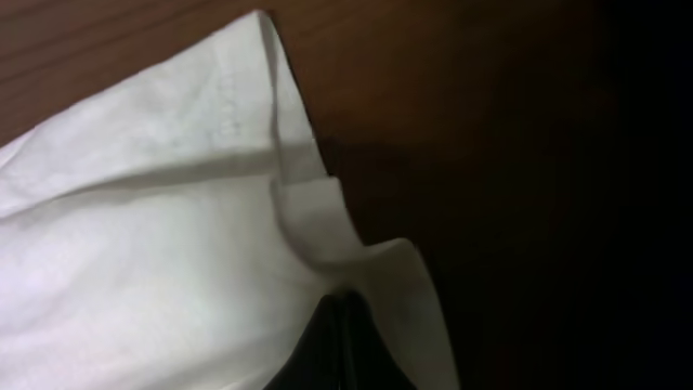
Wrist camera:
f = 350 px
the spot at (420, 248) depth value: 0.10 m
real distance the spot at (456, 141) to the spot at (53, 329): 0.15 m
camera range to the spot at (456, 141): 0.10 m
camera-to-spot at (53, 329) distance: 0.12 m
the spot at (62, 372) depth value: 0.12 m
